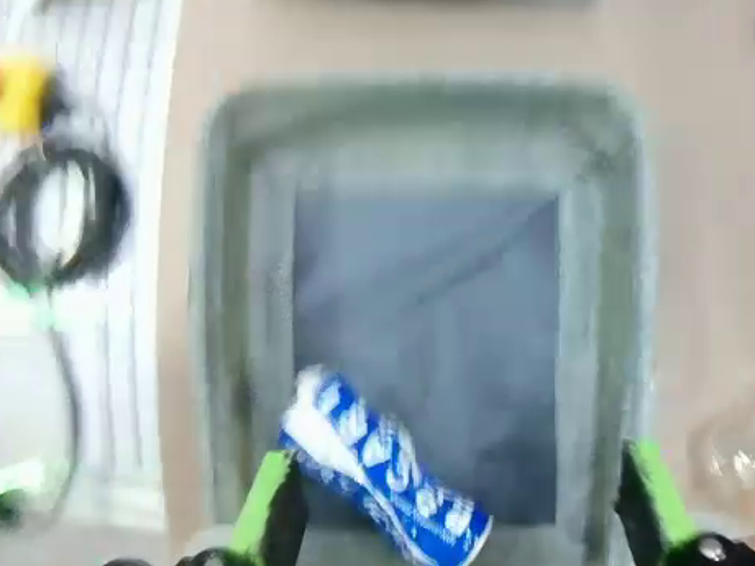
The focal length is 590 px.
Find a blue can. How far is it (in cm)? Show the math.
Pixel: (353, 450)
Edge pixels: (295, 399), (477, 555)
Size in pixels = sqrt((477 - 295)^2 + (555 - 399)^2) = 240 px
Actual size: about 13.0 cm
Distance from the camera = focal length * actual size / size in pixels = 590 * 13.0 / 240 = 32.0 cm
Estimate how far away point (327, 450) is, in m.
0.30
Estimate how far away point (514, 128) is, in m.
0.34
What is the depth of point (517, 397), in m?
0.35
